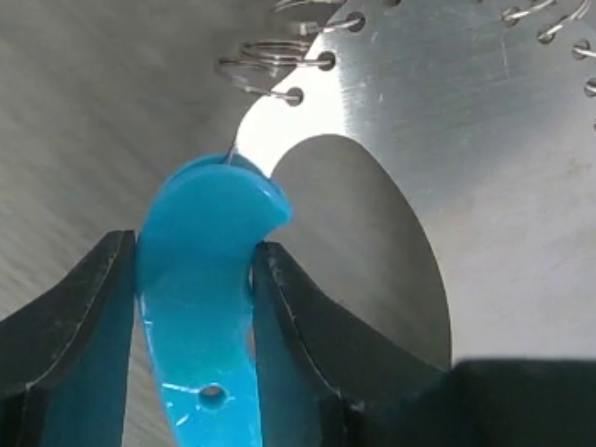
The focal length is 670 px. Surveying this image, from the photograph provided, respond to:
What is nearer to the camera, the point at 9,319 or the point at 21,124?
the point at 9,319

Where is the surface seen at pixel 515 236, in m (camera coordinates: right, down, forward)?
(0.060, 0.003, 0.196)

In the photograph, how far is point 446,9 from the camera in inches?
6.45

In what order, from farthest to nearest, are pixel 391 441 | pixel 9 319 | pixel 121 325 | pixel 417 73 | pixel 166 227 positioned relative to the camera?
pixel 417 73 > pixel 166 227 > pixel 121 325 > pixel 9 319 > pixel 391 441

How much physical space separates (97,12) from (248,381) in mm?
97

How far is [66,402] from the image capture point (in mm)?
70

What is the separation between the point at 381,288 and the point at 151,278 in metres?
0.081

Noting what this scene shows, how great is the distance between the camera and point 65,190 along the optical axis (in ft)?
0.547

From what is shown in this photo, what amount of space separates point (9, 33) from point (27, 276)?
65 millimetres

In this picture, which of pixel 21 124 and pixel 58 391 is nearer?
pixel 58 391

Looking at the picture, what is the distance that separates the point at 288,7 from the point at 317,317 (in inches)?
3.80

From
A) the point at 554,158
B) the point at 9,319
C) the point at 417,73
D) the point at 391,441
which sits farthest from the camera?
the point at 554,158

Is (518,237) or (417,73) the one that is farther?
(518,237)

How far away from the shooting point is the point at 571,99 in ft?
0.607

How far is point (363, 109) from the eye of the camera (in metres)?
0.167

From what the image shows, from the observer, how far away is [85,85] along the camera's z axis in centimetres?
15.9

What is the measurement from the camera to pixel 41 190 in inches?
6.49

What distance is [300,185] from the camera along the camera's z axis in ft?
0.606

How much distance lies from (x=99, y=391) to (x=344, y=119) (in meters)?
0.097

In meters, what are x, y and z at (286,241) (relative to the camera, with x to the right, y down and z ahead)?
(-0.004, 0.005, 0.190)

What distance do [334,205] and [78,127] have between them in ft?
0.242

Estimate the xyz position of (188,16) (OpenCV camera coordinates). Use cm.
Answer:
(-2.7, -5.2, 16.1)

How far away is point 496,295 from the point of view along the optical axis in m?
0.199
